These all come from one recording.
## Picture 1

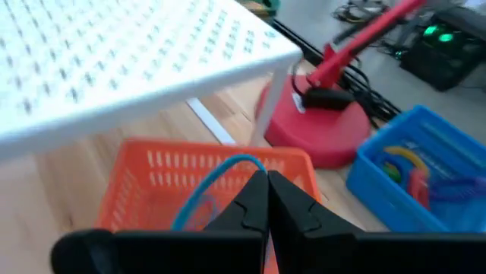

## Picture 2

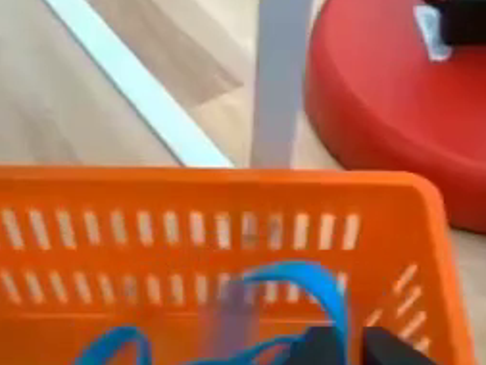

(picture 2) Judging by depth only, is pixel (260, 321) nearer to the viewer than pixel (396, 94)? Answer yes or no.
Yes
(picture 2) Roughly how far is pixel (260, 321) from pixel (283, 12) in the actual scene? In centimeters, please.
Straight line: 9.5 cm.
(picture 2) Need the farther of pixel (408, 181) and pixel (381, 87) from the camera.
Pixel (381, 87) lies farther out.
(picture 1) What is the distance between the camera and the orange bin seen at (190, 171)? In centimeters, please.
Estimated at 21.7 cm.
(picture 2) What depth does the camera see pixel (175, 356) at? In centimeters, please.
Pixel (175, 356) sits about 18.7 cm away.
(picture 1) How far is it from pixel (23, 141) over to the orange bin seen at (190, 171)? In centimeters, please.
About 13.5 cm, straight-line.
